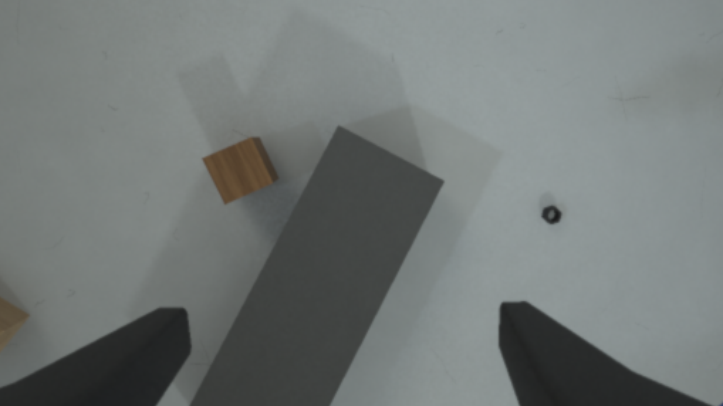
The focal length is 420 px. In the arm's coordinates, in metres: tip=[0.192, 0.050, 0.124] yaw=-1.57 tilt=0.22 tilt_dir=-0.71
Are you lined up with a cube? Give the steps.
Cube: at (240, 169)
Going straight down, the gripper lands at: (337, 218)
Offset right in the picture ≈ -0.046 m
Offset up in the picture ≈ 0.023 m
Picture right, in the arm's axes = (cos(yaw), sin(yaw)) = (cos(-1.57), sin(-1.57)) = (0.001, -1.000)
Picture up, in the arm's axes = (-sin(yaw), cos(yaw)) = (1.000, 0.001)
Move = offset right * picture right + offset up * picture up = -0.046 * (0.001, -1.000) + 0.023 * (1.000, 0.001) = (0.023, 0.046) m
Target = tip + move = (0.192, 0.050) + (0.023, 0.046) = (0.215, 0.096) m
Distance to move = sqrt(0.023^2 + 0.046^2) = 0.051 m
Lined up (within 0.02 m)? 0.051 >= 0.02, so no
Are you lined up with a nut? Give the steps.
Nut: at (556, 215)
Going straight down, the gripper lands at: (337, 218)
Offset right in the picture ≈ 0.130 m
Offset up in the picture ≈ -0.010 m
Picture right, in the arm's axes = (cos(yaw), sin(yaw)) = (cos(-1.57), sin(-1.57)) = (0.001, -1.000)
Picture up, in the arm's axes = (-sin(yaw), cos(yaw)) = (1.000, 0.001)
Move = offset right * picture right + offset up * picture up = 0.130 * (0.001, -1.000) + (-0.010) * (1.000, 0.001) = (-0.010, -0.130) m
Target = tip + move = (0.192, 0.050) + (-0.010, -0.130) = (0.182, -0.080) m
Distance to move = sqrt((-0.010)^2 + (-0.130)^2) = 0.130 m
Lined up (within 0.02 m)? 0.130 >= 0.02, so no
